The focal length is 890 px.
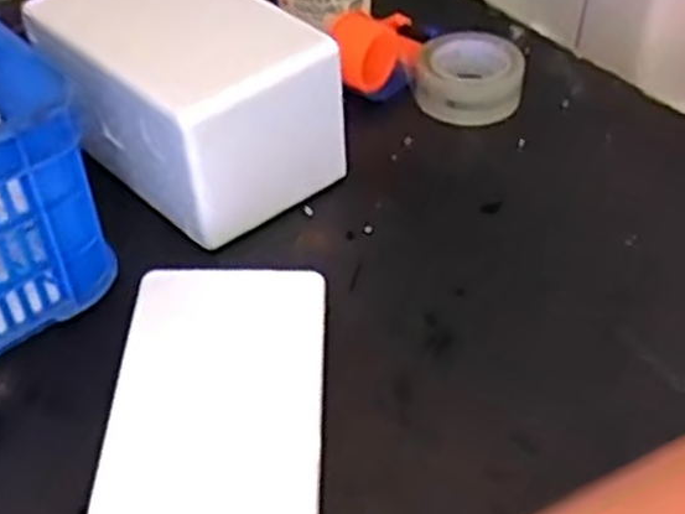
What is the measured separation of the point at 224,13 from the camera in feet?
2.646

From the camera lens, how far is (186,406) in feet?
2.113

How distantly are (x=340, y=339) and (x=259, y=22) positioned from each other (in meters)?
0.291

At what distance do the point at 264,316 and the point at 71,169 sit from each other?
17.7 cm

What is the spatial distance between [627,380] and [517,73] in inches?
14.22

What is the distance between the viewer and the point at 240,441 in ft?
2.035

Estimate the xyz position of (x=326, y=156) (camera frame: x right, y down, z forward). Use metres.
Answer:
(-0.013, -0.088, 0.802)

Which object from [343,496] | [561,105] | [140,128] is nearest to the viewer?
[343,496]

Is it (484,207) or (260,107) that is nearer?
(260,107)

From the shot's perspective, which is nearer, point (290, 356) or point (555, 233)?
point (290, 356)

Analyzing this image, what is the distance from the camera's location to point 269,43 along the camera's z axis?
30.79 inches

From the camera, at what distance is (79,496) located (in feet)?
2.034

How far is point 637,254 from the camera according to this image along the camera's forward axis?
774 mm

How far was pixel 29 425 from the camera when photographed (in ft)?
2.093

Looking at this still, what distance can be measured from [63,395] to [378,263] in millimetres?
280

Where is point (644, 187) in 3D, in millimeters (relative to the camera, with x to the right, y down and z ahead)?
(283, -64, 821)

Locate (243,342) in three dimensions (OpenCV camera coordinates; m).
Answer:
(-0.074, 0.066, 0.678)

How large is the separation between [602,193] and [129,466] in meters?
0.493

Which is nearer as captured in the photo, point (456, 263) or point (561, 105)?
point (456, 263)

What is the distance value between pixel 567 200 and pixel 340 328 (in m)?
0.271

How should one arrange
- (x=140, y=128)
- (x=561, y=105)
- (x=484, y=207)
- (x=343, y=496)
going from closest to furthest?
(x=343, y=496) < (x=140, y=128) < (x=484, y=207) < (x=561, y=105)

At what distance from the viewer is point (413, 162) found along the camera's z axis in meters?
0.864

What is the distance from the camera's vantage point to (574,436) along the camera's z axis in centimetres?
63.5
